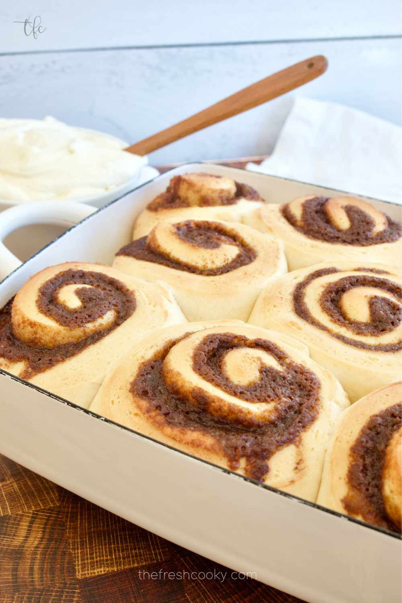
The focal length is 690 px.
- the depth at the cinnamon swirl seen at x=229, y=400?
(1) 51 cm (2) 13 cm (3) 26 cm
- (3) 26 cm
